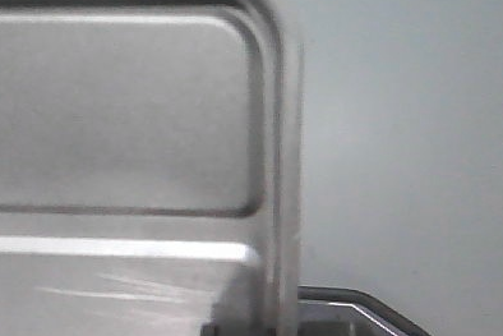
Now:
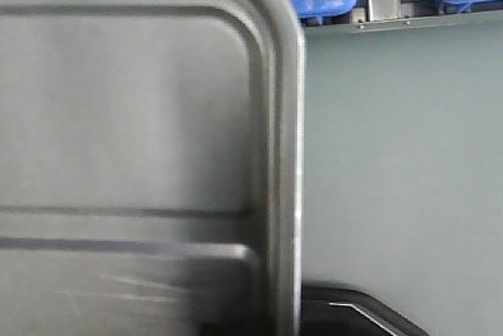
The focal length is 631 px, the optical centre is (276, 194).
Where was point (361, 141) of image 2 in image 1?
[362, 141]
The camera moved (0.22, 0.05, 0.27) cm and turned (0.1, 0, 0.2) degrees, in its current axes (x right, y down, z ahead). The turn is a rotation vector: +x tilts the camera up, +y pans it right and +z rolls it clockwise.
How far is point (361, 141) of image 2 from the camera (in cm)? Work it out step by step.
Match in image 1: (362, 141)
Lens distortion: small
Without the rotation = (362, 141) rotated by (-0.1, 0, -0.2) degrees = (362, 142)
Disparity in x = 362 - 361 = 1 px, too small to triangulate
Depth ~ 95.0 cm
